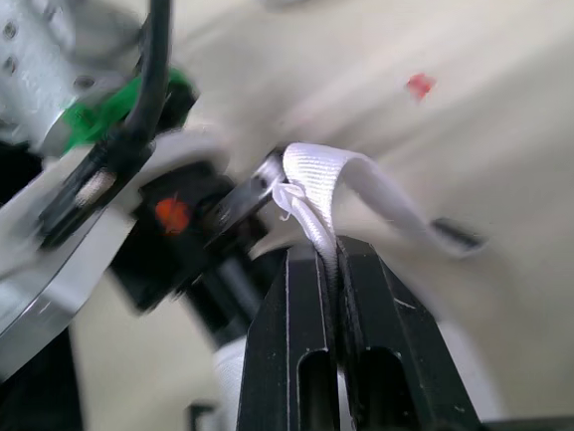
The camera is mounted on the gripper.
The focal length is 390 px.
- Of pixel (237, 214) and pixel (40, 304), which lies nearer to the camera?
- Pixel (40, 304)
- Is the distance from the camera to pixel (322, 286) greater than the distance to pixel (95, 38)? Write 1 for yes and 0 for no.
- 0
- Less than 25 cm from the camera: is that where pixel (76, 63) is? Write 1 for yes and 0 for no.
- 1
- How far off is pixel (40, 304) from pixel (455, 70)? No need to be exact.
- ~19 cm
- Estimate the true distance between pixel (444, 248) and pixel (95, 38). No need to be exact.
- ~16 cm
